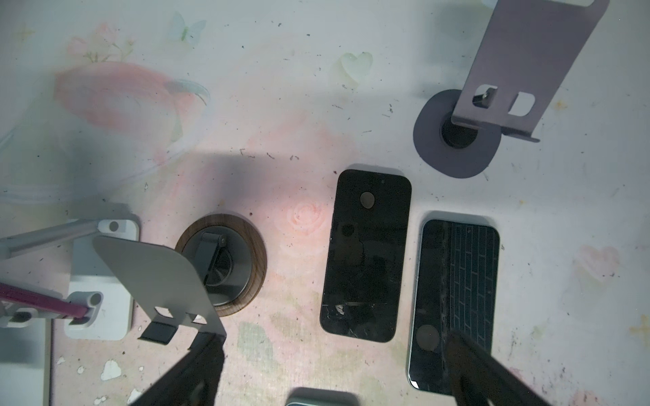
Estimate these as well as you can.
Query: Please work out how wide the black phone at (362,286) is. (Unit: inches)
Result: about 2.8 inches
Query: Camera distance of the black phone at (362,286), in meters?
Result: about 0.219 meters
